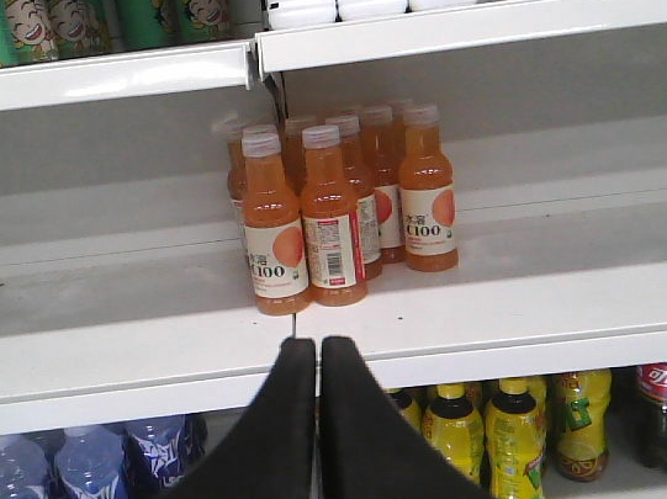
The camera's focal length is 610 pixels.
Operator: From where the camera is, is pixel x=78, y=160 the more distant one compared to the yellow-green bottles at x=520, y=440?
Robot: yep
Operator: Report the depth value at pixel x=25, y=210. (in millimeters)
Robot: roughly 856 mm
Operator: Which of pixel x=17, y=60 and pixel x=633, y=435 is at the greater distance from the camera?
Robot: pixel x=633, y=435
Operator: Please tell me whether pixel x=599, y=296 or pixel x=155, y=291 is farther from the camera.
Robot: pixel x=155, y=291
